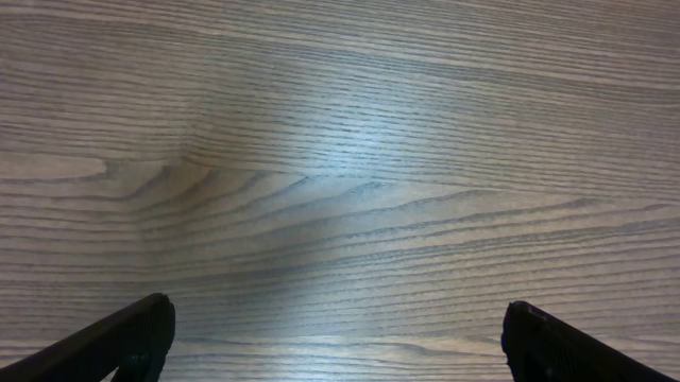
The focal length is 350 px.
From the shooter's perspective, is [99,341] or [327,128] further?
[327,128]

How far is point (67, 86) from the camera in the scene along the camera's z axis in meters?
0.217

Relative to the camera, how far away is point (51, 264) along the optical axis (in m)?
0.224

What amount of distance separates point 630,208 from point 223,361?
0.353 m

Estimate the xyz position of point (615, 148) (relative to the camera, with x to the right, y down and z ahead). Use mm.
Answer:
(229, -37, 285)

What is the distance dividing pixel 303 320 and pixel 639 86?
1.088ft

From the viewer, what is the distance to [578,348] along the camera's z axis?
6.8 cm

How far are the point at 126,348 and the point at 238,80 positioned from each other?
194 millimetres

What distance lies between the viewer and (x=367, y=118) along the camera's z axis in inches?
9.82

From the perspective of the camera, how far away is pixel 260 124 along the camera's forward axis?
23.8cm

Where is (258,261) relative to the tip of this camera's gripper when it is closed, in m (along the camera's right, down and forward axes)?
(-0.058, 0.016, 0.151)

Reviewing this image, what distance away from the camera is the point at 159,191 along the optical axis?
23.1 cm

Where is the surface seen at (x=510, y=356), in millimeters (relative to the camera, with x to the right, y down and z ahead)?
(46, 44, 92)

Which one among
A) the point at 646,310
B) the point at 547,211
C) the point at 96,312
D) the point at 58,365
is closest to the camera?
the point at 58,365

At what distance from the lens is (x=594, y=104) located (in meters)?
0.278

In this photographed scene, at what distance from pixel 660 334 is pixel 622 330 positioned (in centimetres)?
4.1

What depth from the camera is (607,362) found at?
6.2cm

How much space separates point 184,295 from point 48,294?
85 mm

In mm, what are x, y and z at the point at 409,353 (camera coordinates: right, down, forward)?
(54, 128, 271)

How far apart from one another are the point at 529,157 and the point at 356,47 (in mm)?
161

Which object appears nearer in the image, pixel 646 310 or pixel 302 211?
pixel 302 211

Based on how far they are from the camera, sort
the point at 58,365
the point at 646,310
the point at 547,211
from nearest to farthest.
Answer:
the point at 58,365
the point at 547,211
the point at 646,310

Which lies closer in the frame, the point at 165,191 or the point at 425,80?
the point at 165,191

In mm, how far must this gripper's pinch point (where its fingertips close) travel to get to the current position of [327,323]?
175

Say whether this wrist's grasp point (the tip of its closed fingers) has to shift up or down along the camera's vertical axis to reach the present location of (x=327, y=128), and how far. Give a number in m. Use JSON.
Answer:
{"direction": "up", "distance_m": 0.079}

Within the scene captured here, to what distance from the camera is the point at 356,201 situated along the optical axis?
0.832ft

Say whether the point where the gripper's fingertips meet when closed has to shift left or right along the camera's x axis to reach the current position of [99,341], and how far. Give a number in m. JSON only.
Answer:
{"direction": "left", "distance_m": 0.047}
